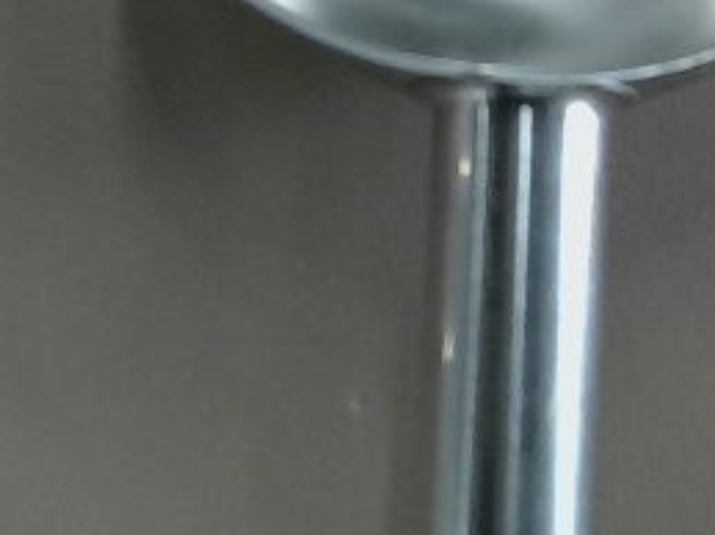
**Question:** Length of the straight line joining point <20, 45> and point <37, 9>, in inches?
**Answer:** 0.2 inches

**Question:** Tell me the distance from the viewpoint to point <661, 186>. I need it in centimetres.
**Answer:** 17.3 centimetres

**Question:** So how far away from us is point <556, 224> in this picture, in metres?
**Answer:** 0.127 metres

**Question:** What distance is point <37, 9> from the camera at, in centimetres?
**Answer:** 18.1 centimetres

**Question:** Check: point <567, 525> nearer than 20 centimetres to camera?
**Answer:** yes

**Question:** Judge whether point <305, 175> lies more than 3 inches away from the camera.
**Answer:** yes

